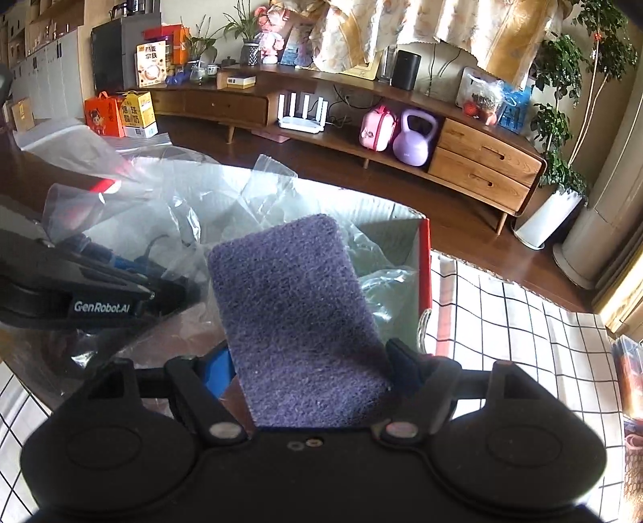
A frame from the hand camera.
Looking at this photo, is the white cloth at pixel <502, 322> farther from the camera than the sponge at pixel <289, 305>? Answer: yes
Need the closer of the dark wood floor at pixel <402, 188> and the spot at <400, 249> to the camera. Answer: the spot at <400, 249>
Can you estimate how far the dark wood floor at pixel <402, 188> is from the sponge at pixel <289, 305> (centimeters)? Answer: around 147.1 centimetres
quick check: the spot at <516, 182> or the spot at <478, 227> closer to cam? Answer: the spot at <516, 182>
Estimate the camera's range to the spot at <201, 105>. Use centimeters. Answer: around 143.5 centimetres
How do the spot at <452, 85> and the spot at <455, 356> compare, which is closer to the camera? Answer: the spot at <455, 356>
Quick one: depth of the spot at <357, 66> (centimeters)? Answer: around 125.4 centimetres
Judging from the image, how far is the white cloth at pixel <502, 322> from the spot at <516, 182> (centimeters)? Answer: around 117.8 centimetres
